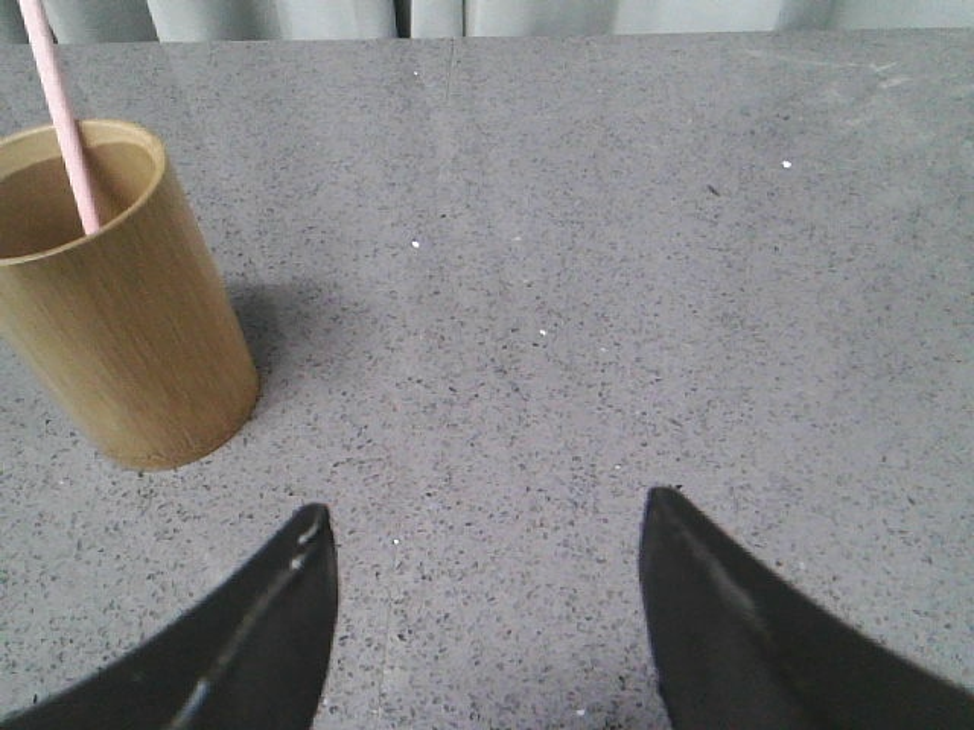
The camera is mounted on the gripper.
If the cup were slid left in the camera's view with the gripper held still, would the two get closer?
no
If one sentence says the cup is not left of centre and another says the cup is not right of centre, which sentence is wrong, the second or the first?
the first
